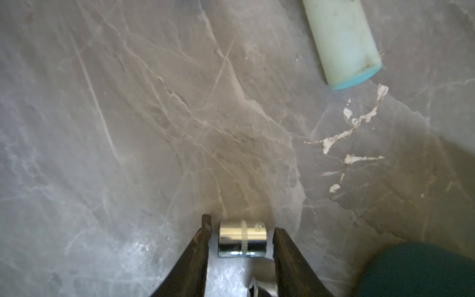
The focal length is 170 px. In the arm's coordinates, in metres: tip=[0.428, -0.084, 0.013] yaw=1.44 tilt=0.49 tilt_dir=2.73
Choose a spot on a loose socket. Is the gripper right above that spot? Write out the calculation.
Loose socket: at (242, 237)
Where the gripper would land: (238, 238)
Offset right in the picture ≈ 0.002 m
Offset up in the picture ≈ 0.002 m
Picture right, in the arm's axes = (cos(yaw), sin(yaw)) = (cos(1.44), sin(1.44)) = (0.130, 0.991)
Picture up, in the arm's axes = (-sin(yaw), cos(yaw)) = (-0.991, 0.130)
Move = offset right × picture right + offset up × picture up = 0.002 × (0.130, 0.991) + 0.002 × (-0.991, 0.130) = (-0.002, 0.002) m
Goal = tip + move = (0.428, -0.084) + (-0.002, 0.002) = (0.426, -0.082) m
Length of the move = √((-0.002)² + 0.002²) = 0.003 m
Lined up (within 0.02 m)? 0.003 < 0.02, so yes
